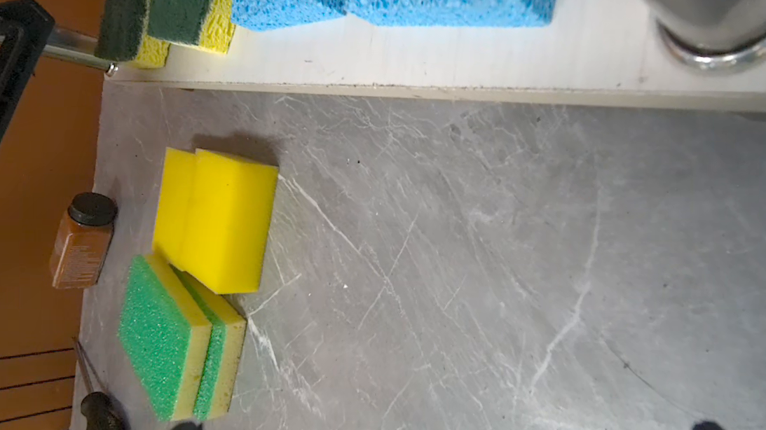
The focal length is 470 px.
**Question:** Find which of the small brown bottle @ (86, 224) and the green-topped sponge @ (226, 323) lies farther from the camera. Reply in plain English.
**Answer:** Of the two, the small brown bottle @ (86, 224) and the green-topped sponge @ (226, 323), the farther is the small brown bottle.

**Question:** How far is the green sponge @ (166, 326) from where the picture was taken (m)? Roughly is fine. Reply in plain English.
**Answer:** The depth of the green sponge @ (166, 326) is 0.33 metres.

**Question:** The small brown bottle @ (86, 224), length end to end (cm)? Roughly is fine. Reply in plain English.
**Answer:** From one end to the other, the small brown bottle @ (86, 224) is roughly 11 centimetres.

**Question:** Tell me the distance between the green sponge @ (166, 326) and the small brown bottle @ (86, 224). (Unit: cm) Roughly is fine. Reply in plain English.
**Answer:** The small brown bottle @ (86, 224) lies at a distance from the green sponge @ (166, 326) of about 29 centimetres.

